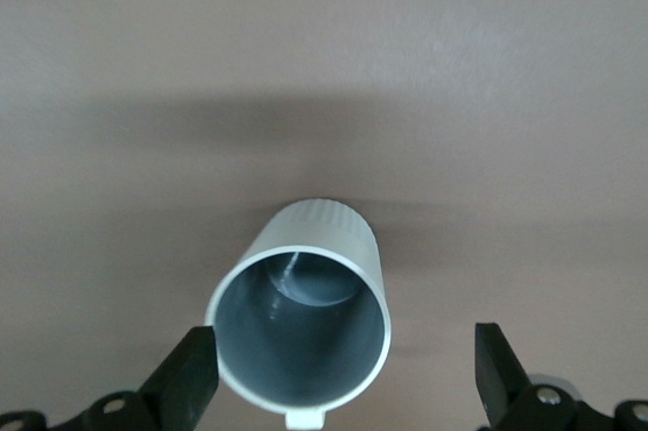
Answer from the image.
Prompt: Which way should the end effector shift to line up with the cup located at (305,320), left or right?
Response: Left, no doubt.

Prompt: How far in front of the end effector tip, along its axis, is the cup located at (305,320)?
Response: Something like 11.3 centimeters.

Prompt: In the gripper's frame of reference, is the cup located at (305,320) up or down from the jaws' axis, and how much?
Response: Move 4.8 centimeters down.

